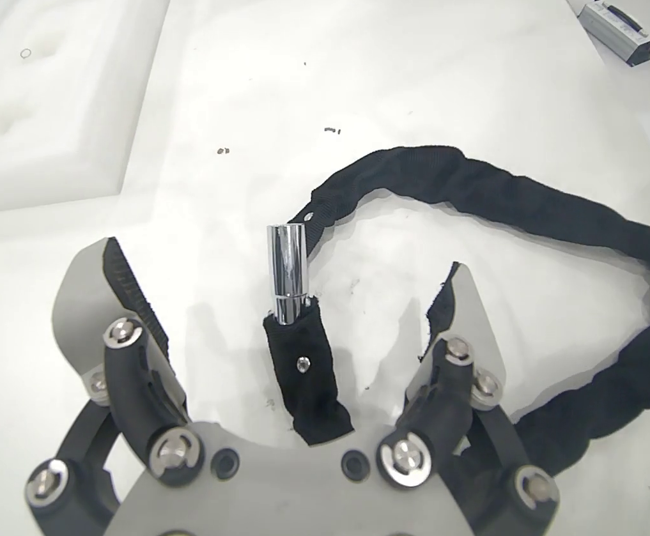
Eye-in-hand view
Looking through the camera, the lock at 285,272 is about 13.6 cm away.
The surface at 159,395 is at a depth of 7.0 cm.
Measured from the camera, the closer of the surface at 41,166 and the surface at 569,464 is the surface at 569,464.
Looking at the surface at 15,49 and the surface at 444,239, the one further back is the surface at 15,49.
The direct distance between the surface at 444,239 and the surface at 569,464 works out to 11.3 cm.
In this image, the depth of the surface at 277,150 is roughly 21.0 cm.
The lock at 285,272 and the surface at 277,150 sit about 11.4 cm from each other.
